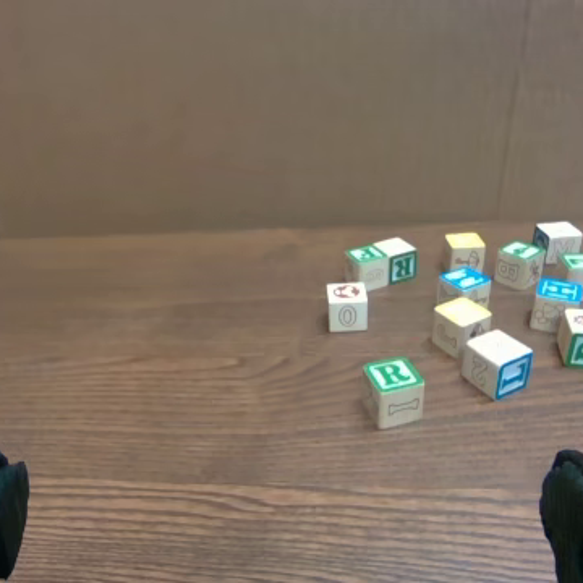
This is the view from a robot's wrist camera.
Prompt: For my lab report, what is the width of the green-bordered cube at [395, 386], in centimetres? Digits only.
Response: 3.4

